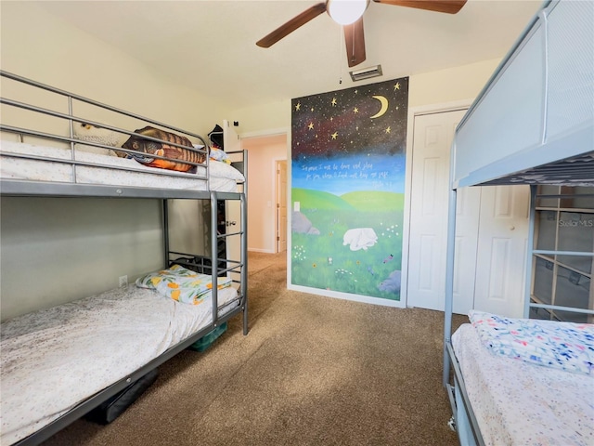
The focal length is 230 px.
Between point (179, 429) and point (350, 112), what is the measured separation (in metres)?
3.00

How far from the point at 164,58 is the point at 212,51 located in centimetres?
48

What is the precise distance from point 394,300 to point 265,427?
191cm

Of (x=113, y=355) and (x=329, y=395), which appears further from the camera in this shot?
(x=329, y=395)

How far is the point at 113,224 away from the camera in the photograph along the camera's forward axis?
2.04m

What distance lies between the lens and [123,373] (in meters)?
1.16

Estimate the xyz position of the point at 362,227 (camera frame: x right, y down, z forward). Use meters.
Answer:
(0.76, 0.05, 2.72)

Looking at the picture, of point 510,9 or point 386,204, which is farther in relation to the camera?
point 386,204

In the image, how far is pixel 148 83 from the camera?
2.28 metres

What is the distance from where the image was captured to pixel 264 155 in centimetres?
520

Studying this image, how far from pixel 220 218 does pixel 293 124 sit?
59.9 inches

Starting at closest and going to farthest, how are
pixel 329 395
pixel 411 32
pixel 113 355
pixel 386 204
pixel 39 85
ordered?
1. pixel 39 85
2. pixel 113 355
3. pixel 329 395
4. pixel 411 32
5. pixel 386 204

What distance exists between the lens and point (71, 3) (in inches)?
60.7

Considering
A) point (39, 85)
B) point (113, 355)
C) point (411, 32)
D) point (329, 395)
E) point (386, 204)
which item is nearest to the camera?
point (39, 85)

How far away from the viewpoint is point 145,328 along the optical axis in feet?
4.54

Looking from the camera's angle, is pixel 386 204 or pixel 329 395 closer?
pixel 329 395

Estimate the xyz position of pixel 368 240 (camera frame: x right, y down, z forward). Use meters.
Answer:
(0.83, 0.20, 2.70)

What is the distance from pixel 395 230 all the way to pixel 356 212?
47 cm

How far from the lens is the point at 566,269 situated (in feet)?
6.04

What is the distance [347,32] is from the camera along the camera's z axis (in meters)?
1.40

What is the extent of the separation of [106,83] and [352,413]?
3.01 metres

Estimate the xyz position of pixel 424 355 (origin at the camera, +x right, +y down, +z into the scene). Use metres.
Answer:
(0.98, 1.02, 1.80)

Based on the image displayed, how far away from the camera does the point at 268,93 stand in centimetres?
278
